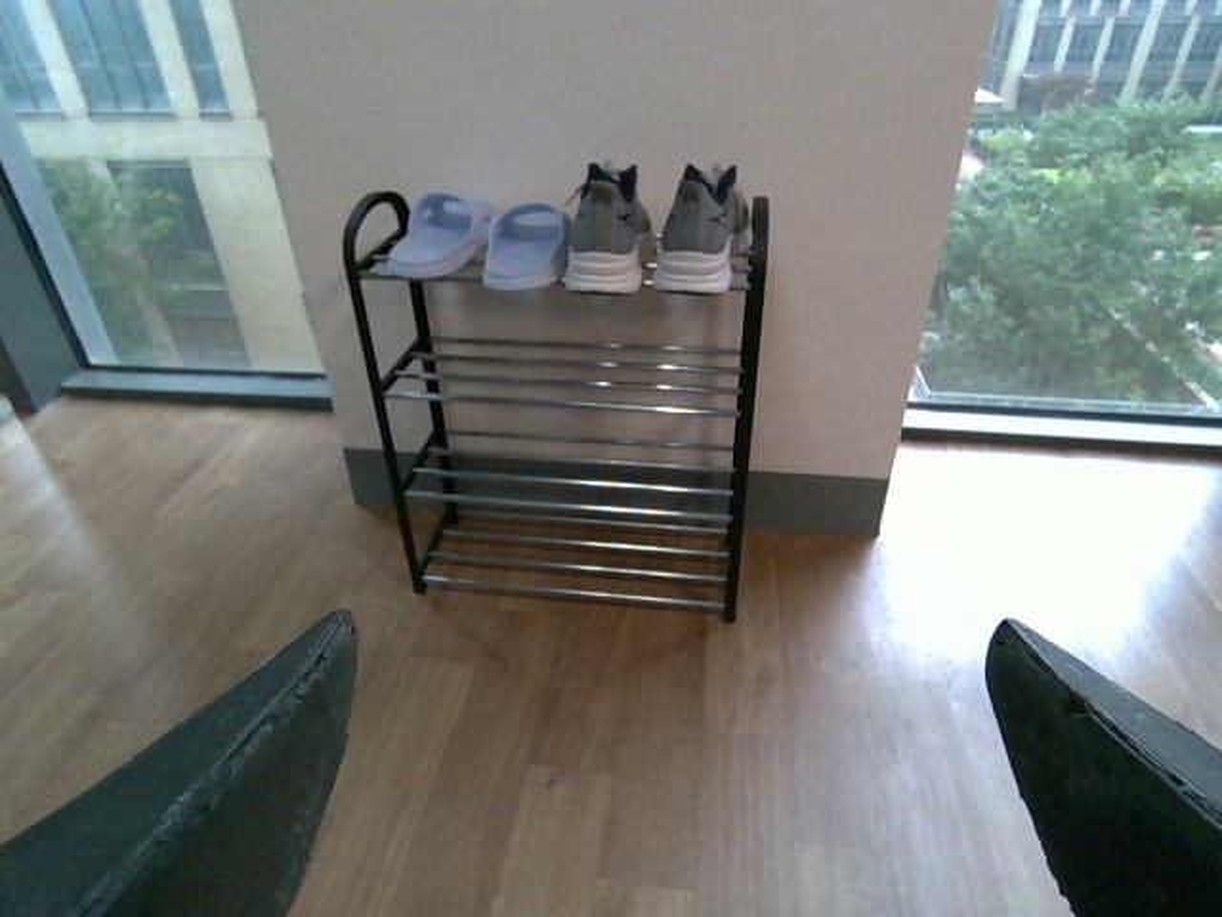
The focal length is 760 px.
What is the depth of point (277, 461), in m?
1.58
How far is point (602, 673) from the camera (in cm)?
108.7
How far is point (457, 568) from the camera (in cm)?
126.7
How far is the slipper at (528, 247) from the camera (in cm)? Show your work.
Actual size ≈ 9.3 cm
Endpoints: (490, 242), (565, 253)
Size in pixels = √((565 - 490)² + (253 - 242)²) = 76 px
Depth = focal length · actual size / size in pixels = 760 · 9.3 / 76 = 93.0 cm
